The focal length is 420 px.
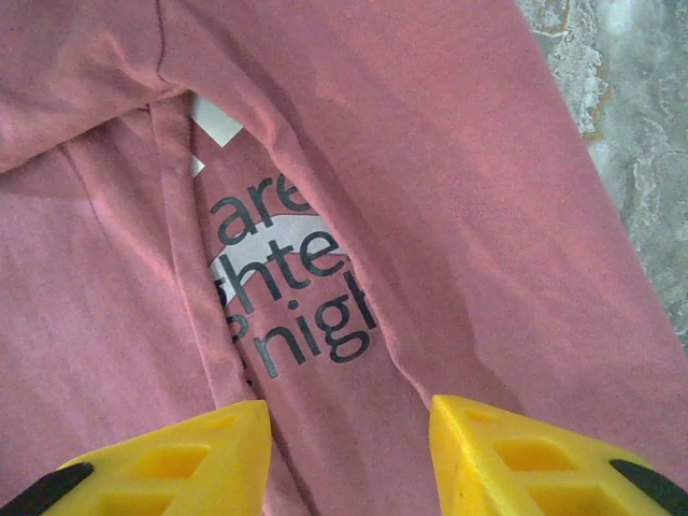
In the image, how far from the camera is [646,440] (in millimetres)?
133

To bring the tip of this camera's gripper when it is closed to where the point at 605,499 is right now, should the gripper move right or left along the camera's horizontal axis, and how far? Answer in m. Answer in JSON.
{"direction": "right", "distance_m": 0.034}

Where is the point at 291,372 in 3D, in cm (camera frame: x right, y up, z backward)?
(-1.7, -3.5, -12.9)

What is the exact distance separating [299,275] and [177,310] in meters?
0.039

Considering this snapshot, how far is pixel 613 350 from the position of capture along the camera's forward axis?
131 mm

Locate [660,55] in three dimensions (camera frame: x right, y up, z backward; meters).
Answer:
(0.098, 0.063, -0.129)

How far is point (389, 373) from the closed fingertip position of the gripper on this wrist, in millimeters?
39

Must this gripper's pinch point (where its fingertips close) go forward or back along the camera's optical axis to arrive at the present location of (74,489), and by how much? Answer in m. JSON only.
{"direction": "back", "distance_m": 0.035}

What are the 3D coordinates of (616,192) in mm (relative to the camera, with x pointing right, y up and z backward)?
(85, 21, -131)

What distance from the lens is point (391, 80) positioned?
12.7 cm

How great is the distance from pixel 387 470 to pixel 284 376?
44 millimetres

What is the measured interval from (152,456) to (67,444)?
0.083m

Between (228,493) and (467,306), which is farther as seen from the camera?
(467,306)

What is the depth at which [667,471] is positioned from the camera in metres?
0.132

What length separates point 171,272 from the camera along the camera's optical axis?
12.7 cm

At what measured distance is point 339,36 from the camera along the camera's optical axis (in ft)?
0.414

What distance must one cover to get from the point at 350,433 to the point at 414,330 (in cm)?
3.8

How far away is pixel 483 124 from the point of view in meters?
0.128

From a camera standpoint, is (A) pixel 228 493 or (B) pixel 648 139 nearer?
(A) pixel 228 493

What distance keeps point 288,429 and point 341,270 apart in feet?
0.171

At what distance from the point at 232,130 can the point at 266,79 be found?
18 millimetres

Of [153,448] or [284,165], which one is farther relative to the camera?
[284,165]

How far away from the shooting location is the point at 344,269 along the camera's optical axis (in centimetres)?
12.9

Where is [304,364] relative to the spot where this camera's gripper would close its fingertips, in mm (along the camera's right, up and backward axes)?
(-14, 3, -36)

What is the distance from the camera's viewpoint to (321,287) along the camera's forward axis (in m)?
0.129
